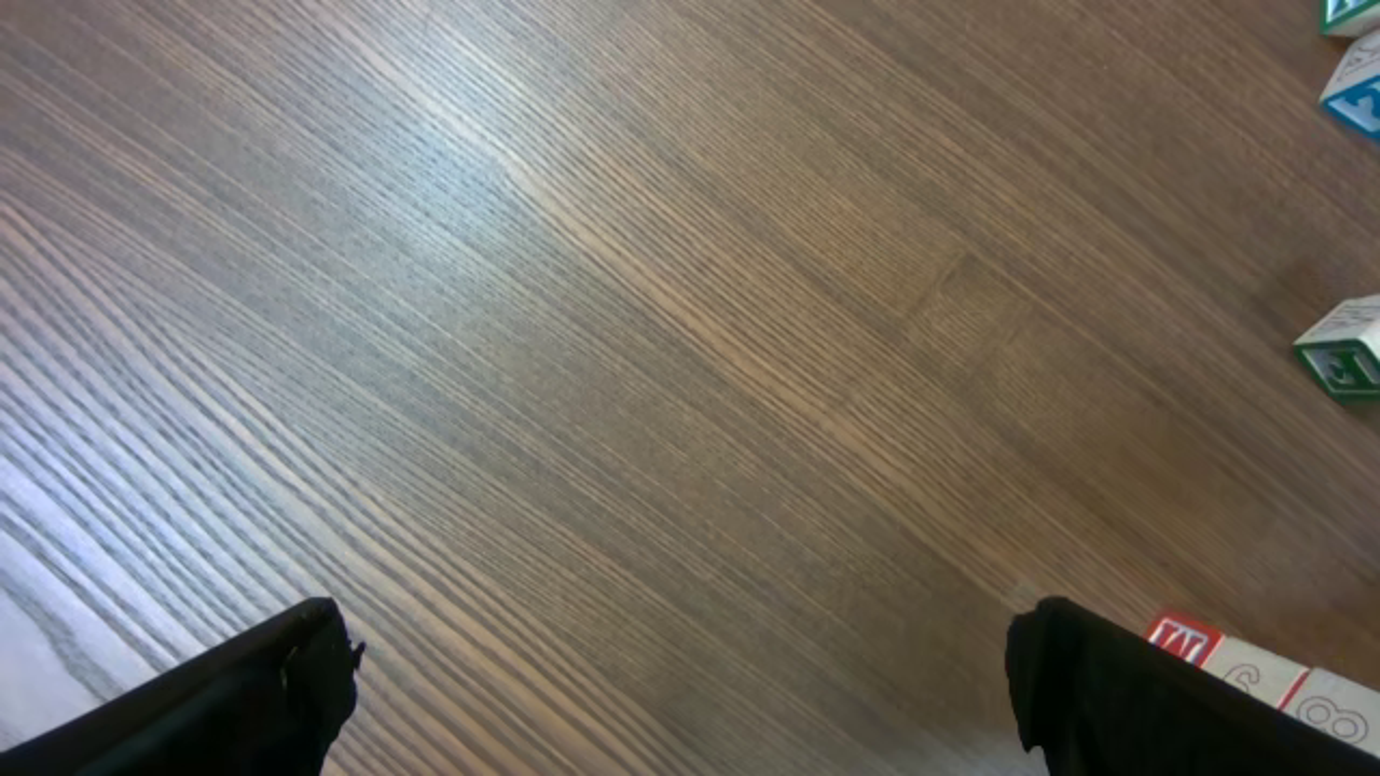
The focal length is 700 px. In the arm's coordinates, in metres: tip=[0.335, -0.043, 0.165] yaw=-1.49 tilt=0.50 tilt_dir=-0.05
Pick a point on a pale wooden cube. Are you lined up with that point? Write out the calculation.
Pale wooden cube: pixel (1340, 345)
Spot straight below the gripper: (658, 493)
Offset right in the image ≈ 0.266 m
Offset up in the image ≈ 0.060 m
Image right, in the arm's axes = (cos(yaw), sin(yaw)) = (cos(-1.49), sin(-1.49)) = (0.081, -0.997)
Image up, in the arm's axes = (-sin(yaw), cos(yaw)) = (0.997, 0.081)
Move = offset right * image right + offset up * image up = 0.266 * (0.081, -0.997) + 0.060 * (0.997, 0.081) = (0.081, -0.260) m
New position = tip + move = (0.335, -0.043) + (0.081, -0.260) = (0.416, -0.303) m
Length of the move = sqrt(0.081^2 + (-0.260)^2) = 0.272 m
Lined up (within 0.02 m)? 0.272 >= 0.02, so no
